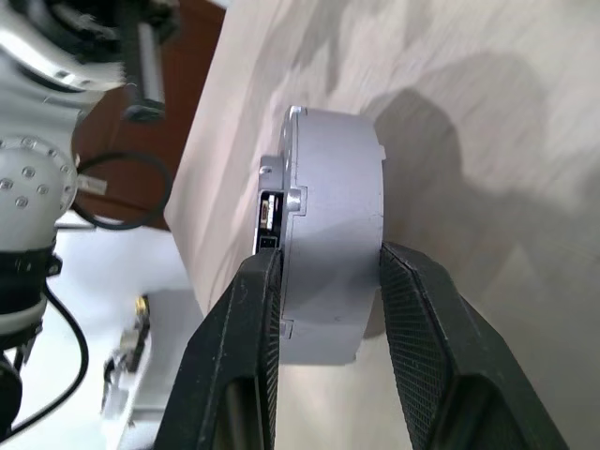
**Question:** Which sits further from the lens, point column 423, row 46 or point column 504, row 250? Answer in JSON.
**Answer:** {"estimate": "point column 423, row 46"}

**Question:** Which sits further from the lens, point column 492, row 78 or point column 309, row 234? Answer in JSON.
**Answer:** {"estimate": "point column 492, row 78"}

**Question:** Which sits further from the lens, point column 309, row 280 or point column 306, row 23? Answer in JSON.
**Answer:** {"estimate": "point column 306, row 23"}

